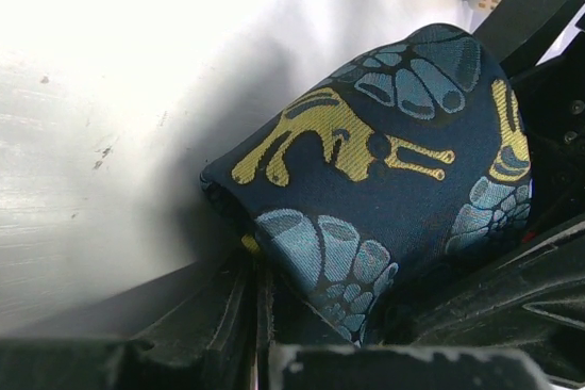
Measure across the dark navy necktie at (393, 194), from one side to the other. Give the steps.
True size ≈ 5.4 cm
Edge pixels: (322, 81), (437, 263)
Size in the image = √((437 − 322)² + (263 − 81)²) = 215 px
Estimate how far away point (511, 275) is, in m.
0.118
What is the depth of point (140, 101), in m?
0.099
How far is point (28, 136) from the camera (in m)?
0.077
